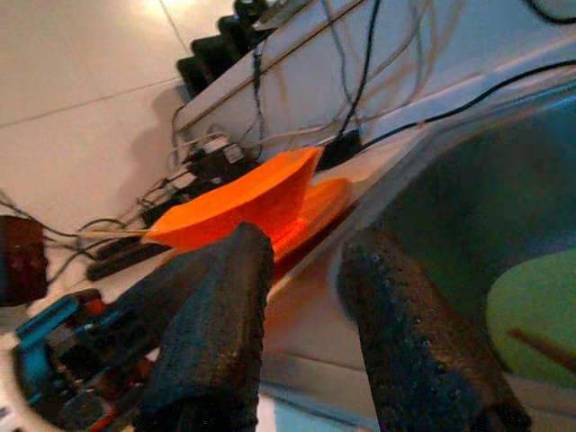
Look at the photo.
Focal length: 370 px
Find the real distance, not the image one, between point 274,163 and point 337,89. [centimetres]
About 22.1 cm, straight-line.
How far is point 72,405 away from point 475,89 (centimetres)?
I'd say 49.5 cm.
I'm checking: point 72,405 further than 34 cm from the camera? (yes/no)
No
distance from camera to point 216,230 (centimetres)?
Close to 28.9 cm.
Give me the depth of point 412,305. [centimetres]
6.6 cm or so.
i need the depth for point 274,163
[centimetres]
About 42.3 cm from the camera.
